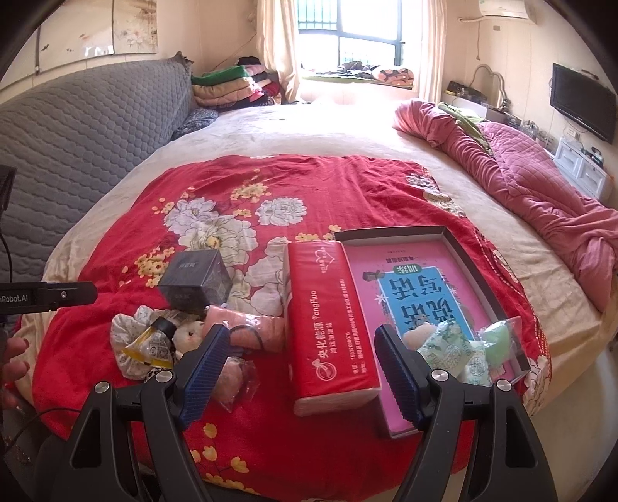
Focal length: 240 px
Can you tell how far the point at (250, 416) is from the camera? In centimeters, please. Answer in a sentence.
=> Relative to the camera, the point at (250, 416) sits at a depth of 21.2 cm.
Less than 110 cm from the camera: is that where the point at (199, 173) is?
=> Yes.
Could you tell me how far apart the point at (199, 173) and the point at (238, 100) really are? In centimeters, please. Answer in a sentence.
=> A string stretched from the point at (199, 173) to the point at (238, 100) would measure 135.5 cm.
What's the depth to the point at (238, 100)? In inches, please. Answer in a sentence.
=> Seen from the camera, the point at (238, 100) lies at a depth of 58.5 in.
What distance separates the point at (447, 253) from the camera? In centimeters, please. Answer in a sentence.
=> The point at (447, 253) appears at a camera distance of 37.7 cm.
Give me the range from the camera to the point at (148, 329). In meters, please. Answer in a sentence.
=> The point at (148, 329) lies at roughly 0.245 m from the camera.
